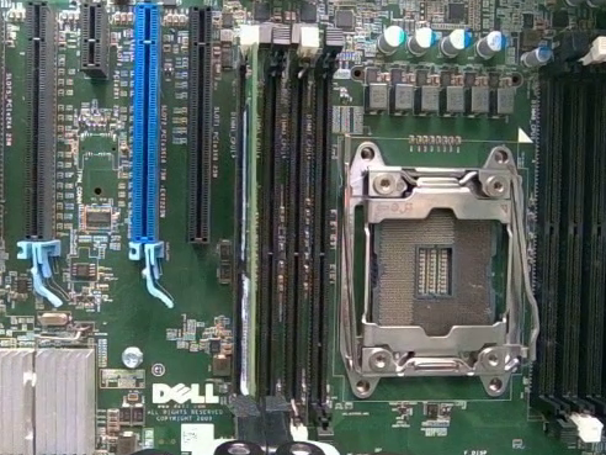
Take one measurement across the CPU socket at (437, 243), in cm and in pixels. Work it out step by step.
True size ≈ 8.4 cm
Edge pixels: (437, 168), (439, 376)
Size in pixels = √((439 − 437)² + (376 − 168)²) = 208 px
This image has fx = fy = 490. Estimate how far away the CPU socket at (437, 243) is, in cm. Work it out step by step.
Depth = focal length × true size / size in pixels = 490 × 8.4 / 208 = 19.8 cm
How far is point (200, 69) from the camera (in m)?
0.19
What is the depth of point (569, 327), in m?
0.20
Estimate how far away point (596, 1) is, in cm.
19.8
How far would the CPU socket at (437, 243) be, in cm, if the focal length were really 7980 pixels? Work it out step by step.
Depth = focal length × true size / size in pixels = 7980 × 8.4 / 208 = 322.3 cm
